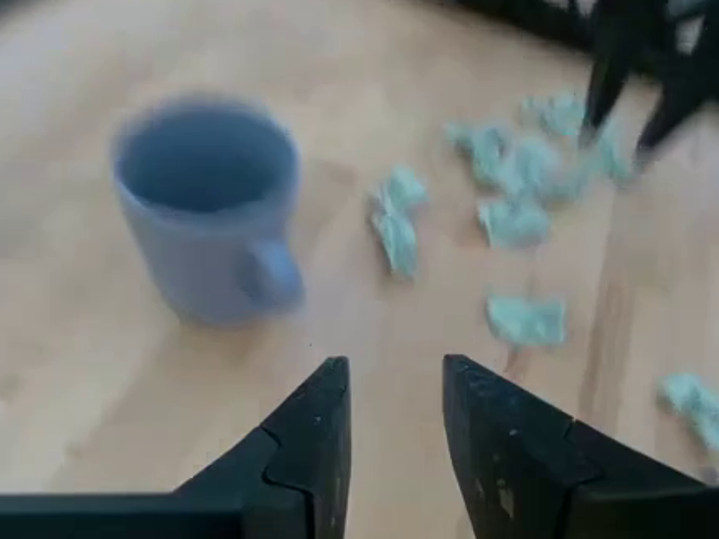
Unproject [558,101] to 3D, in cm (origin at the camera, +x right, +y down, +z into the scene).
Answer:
(18.2, -15.4, 49.7)

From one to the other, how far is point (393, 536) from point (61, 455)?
0.543ft

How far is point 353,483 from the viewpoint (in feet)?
0.88

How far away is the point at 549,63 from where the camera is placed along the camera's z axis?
54.7 centimetres

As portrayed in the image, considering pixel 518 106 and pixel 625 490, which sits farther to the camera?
pixel 518 106

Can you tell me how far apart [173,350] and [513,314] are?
0.688 feet

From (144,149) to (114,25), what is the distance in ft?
0.90

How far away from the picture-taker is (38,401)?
0.864ft

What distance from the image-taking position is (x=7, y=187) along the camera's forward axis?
340mm

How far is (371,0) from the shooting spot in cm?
56.5

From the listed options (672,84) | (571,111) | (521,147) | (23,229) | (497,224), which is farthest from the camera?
(571,111)

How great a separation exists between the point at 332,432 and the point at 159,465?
21.9 centimetres

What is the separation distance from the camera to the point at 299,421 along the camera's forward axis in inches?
2.97

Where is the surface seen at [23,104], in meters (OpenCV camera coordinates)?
(-0.249, -0.123, 0.388)

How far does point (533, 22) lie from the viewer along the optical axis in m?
0.56

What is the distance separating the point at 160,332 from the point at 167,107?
0.12 meters

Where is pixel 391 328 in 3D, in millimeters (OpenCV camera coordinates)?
(19, 36, 327)

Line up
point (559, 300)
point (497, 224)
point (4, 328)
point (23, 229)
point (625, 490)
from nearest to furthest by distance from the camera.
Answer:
point (625, 490)
point (4, 328)
point (23, 229)
point (559, 300)
point (497, 224)

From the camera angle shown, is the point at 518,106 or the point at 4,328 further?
the point at 518,106

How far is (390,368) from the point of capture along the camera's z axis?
1.018ft

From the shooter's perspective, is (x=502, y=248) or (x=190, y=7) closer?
(x=502, y=248)

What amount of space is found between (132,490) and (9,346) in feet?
0.35

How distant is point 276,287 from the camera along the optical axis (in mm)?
242
